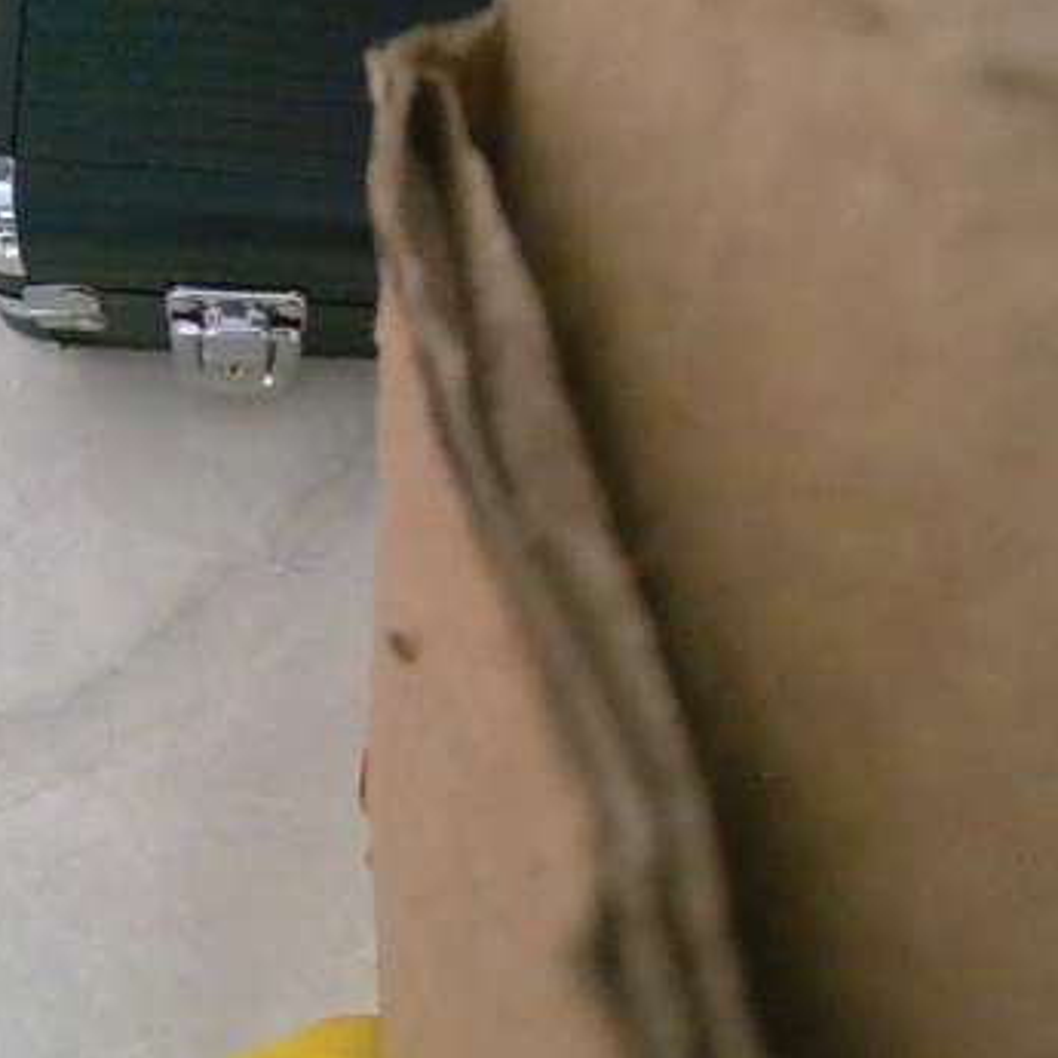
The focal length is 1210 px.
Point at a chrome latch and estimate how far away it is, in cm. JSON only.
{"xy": [234, 341], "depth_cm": 23.4}
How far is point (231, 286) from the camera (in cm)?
22.4
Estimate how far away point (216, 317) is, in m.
0.23
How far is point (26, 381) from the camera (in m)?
0.27
